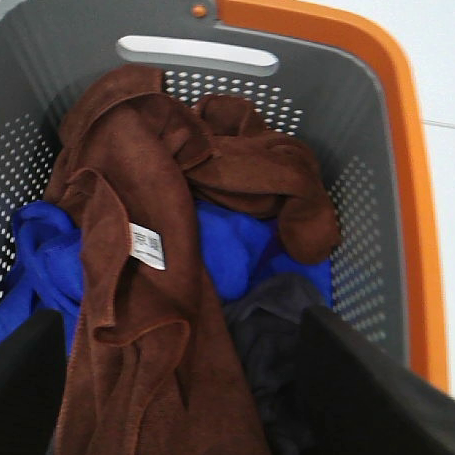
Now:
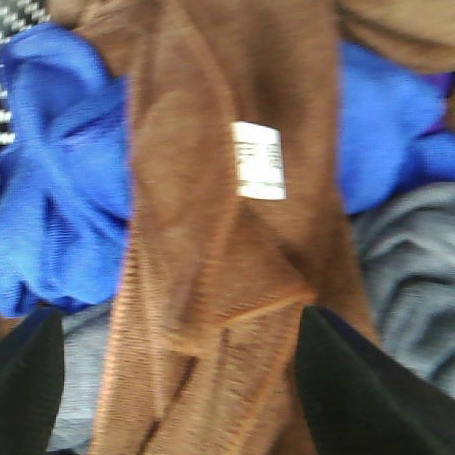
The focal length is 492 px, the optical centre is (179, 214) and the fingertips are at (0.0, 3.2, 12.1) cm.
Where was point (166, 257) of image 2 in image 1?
[97, 301]
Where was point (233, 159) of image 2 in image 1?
[130, 240]
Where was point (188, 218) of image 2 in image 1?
[108, 275]
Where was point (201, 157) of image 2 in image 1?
[115, 245]
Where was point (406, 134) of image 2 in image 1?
[250, 248]
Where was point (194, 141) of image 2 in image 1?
[112, 239]
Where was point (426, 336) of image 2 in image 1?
[274, 363]
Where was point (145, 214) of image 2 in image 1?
[88, 280]
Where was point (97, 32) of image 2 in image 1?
[68, 204]
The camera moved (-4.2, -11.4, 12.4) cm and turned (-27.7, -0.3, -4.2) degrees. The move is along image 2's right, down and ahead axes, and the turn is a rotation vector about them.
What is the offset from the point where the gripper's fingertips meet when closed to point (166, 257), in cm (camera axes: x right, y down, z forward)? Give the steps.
Match in image 1: (97, 301)
Lens distortion: small
With the camera's turn undone = (97, 301) rotated by (27.7, 0.3, 4.2) degrees = (99, 51)
Disparity in y = 51 − 257 = -206 px
Pixels from centre = 51 − 214 = -163 px
Depth = (focal length × move down − pixels from centre × move ahead) / disparity = (492 × (-11.4) − (-163) × 12.4) / (-206) = (-5608.8 − (-2021.2)) / (-206) = -3587.6 / (-206) = 17.4 cm
Right of the camera = (x − centre x) × depth / focal length = (166 − 179) × 17.4 / 492 = -0.5 cm
Down from the camera = (y − centre y) × depth / focal length = (257 − 214) × 17.4 / 492 = 1.5 cm
Offset = (right, down, depth) − fingertips = (-0.5, 1.5, 17.4) − (0.0, 3.2, 12.1) = (-0.5, -1.7, 5.3) cm
Is that point where the fingertips would close? no
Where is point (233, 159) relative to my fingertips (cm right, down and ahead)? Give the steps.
Match in image 1: (130, 240)
Lens distortion: small
With the camera's turn undone = (130, 240) rotated by (27.7, 0.3, 4.2) degrees = (135, -16)
Disparity in y = -16 − 159 = -175 px
Pixels from centre = -16 − 214 = -230 px
Depth = (focal length × move down − pixels from centre × move ahead) / disparity = (492 × (-11.4) − (-230) × 12.4) / (-175) = (-5608.8 − (-2852)) / (-175) = -2756.8 / (-175) = 15.8 cm
Right of the camera = (x − centre x) × depth / focal length = (233 − 179) × 15.8 / 492 = 1.7 cm
Down from the camera = (y − centre y) × depth / focal length = (159 − 214) × 15.8 / 492 = -1.8 cm
Offset = (right, down, depth) − fingertips = (1.7, -1.8, 15.8) − (0.0, 3.2, 12.1) = (1.7, -5.0, 3.7) cm
Is that point where the fingertips would close? no
